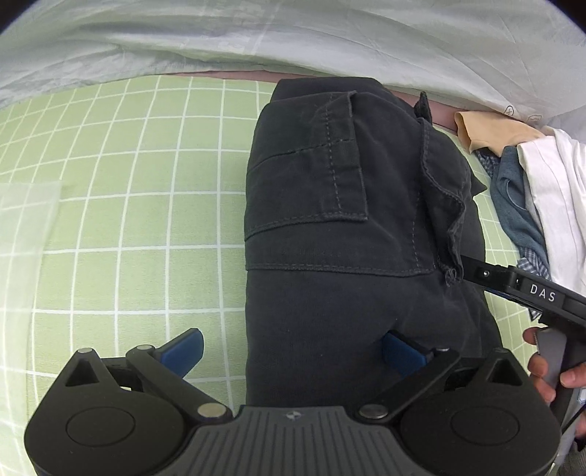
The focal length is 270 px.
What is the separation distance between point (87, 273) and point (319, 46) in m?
0.335

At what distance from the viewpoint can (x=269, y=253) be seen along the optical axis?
0.120 m

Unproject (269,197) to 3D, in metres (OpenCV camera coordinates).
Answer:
(-0.010, -0.031, 0.123)

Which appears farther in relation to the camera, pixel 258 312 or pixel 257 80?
pixel 257 80

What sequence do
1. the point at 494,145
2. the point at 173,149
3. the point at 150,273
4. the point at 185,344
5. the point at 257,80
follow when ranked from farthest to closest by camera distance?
the point at 494,145, the point at 257,80, the point at 173,149, the point at 150,273, the point at 185,344

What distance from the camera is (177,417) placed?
55mm

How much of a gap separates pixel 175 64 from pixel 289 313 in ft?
1.000

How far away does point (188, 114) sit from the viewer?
227 mm

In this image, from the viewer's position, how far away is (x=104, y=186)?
0.180 m

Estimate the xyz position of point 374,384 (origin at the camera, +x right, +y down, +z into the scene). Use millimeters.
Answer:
(38, 56, 115)

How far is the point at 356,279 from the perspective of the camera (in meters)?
0.115

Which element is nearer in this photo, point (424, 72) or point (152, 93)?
point (152, 93)

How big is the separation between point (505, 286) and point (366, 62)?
0.997ft

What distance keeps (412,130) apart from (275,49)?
0.229 meters

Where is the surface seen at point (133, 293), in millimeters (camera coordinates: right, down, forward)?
(-109, 19, 164)

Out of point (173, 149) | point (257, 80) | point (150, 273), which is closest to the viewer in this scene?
point (150, 273)

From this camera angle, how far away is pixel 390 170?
0.117m

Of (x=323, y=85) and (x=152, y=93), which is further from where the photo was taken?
(x=152, y=93)

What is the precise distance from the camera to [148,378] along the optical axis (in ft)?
0.232

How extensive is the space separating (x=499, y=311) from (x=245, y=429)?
34.2 cm

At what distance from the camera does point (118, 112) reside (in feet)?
0.676

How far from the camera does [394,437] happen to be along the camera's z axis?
4.9 cm

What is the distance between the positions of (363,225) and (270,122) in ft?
0.239
